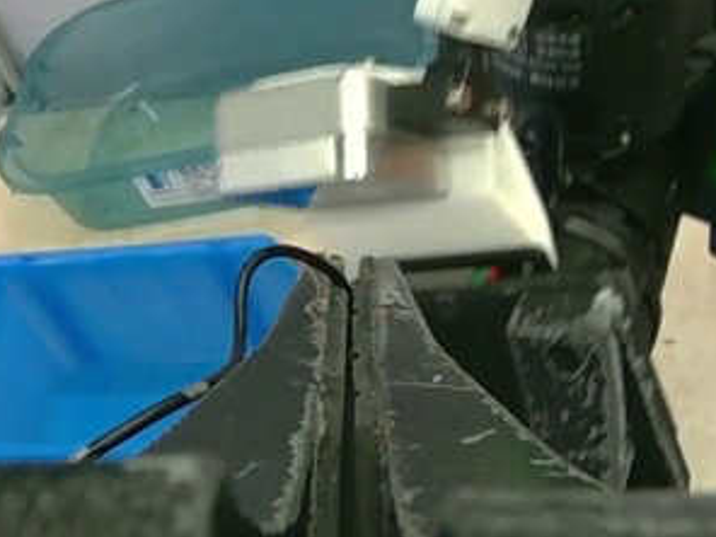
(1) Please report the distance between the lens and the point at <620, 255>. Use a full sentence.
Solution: The camera is separated from the point at <620, 255> by 11.4 inches.
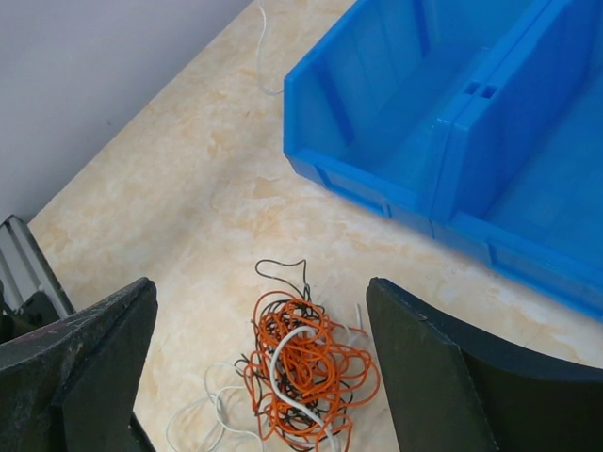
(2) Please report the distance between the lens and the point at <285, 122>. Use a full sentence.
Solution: The camera is separated from the point at <285, 122> by 14.1 inches.
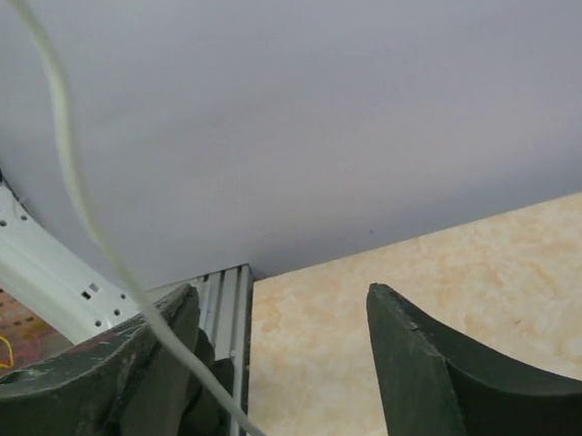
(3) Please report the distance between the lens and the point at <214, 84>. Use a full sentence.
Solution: The camera is separated from the point at <214, 84> by 23.5 inches.
